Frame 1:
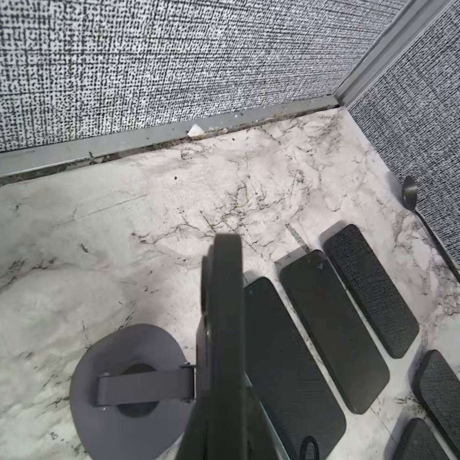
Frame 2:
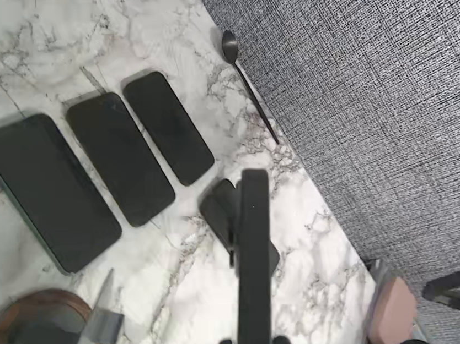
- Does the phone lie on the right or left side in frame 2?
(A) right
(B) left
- B
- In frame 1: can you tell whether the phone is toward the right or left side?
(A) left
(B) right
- B
